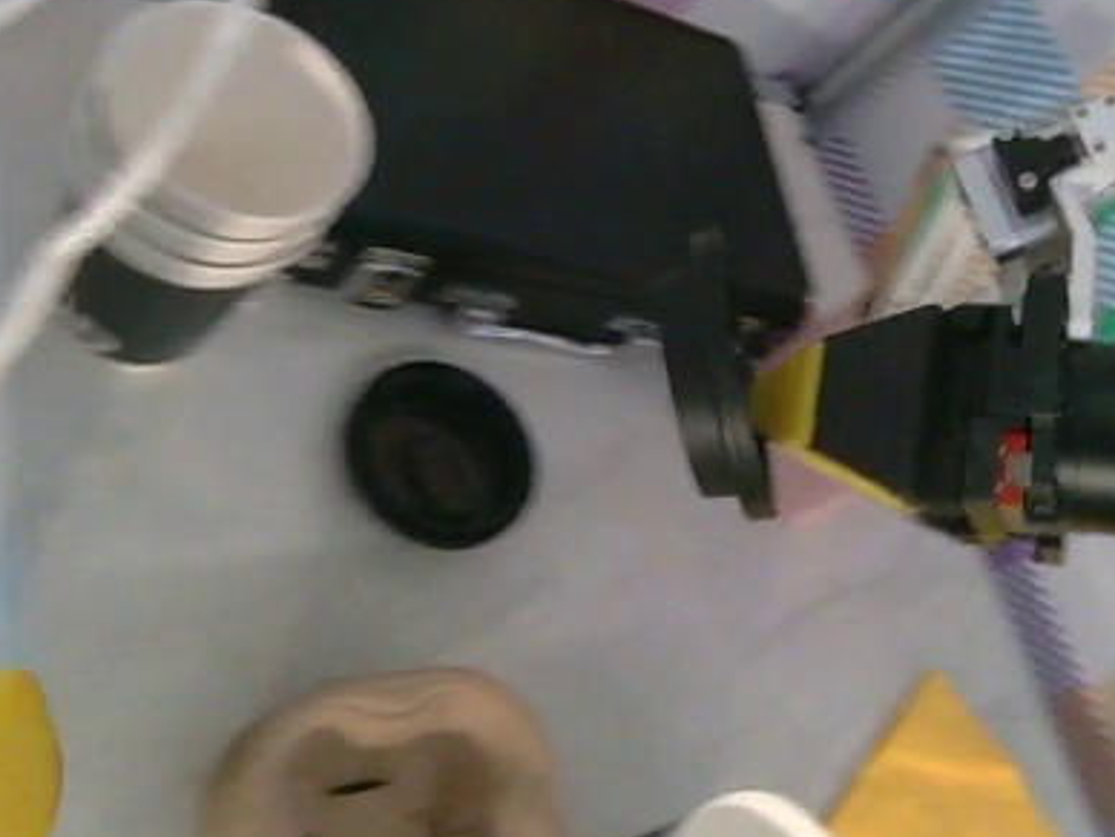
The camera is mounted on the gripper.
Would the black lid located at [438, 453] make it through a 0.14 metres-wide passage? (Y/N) Y.
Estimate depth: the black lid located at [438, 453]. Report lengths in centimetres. 51.2
